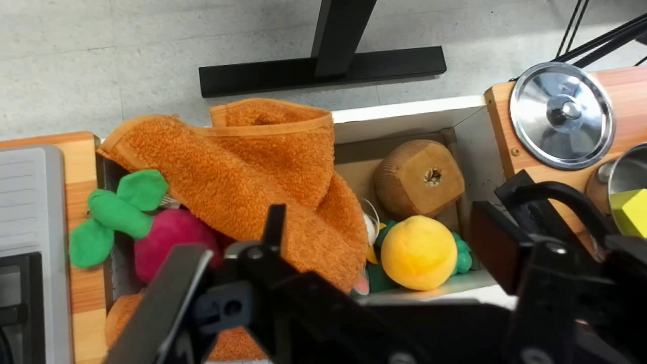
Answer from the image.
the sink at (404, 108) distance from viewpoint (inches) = 13
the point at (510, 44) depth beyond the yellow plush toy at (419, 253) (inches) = 28
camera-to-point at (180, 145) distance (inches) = 10
